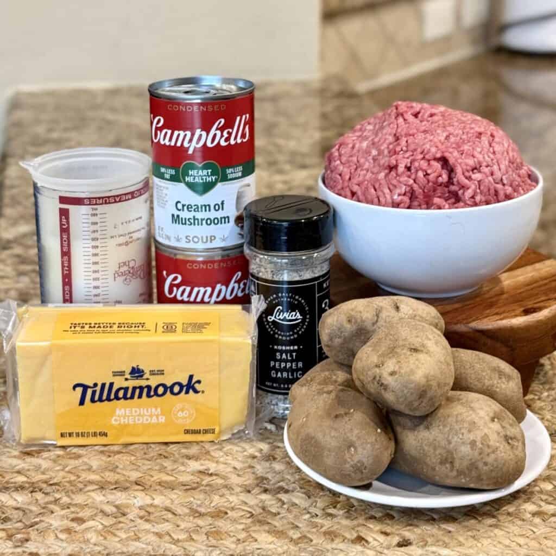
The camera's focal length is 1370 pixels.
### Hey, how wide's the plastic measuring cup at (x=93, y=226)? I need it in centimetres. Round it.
~7 cm

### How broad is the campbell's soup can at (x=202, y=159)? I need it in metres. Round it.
~0.06 m

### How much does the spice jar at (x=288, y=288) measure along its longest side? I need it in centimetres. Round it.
~14 cm

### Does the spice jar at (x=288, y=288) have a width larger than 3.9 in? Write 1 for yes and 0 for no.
0

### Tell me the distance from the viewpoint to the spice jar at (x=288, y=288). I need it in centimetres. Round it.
~84 cm

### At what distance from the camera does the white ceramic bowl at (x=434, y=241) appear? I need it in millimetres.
~857 mm

